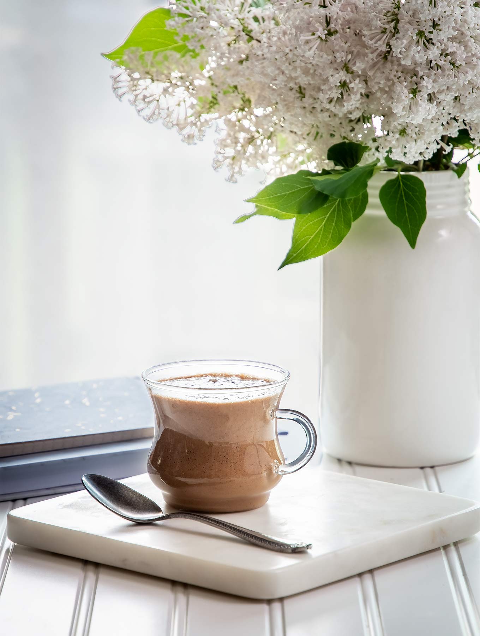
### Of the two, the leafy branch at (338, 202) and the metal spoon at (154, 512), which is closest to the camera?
The metal spoon.

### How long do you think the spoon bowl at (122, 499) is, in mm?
48mm.

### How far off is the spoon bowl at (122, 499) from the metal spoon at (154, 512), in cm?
2.1cm.

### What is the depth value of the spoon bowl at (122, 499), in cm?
62.2cm.

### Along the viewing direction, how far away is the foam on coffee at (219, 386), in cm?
63.7cm.

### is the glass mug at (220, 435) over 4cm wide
Yes.

